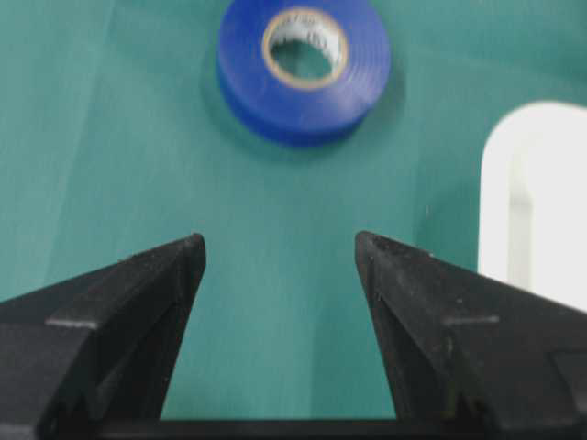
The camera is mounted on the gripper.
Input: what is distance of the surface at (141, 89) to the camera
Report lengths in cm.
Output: 25.9 centimetres.
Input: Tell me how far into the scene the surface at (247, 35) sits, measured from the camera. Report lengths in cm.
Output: 25.0 centimetres.
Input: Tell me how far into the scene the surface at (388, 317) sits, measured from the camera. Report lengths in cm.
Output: 13.4 centimetres.
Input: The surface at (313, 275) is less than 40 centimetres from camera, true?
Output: Yes.
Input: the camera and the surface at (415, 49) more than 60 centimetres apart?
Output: No.
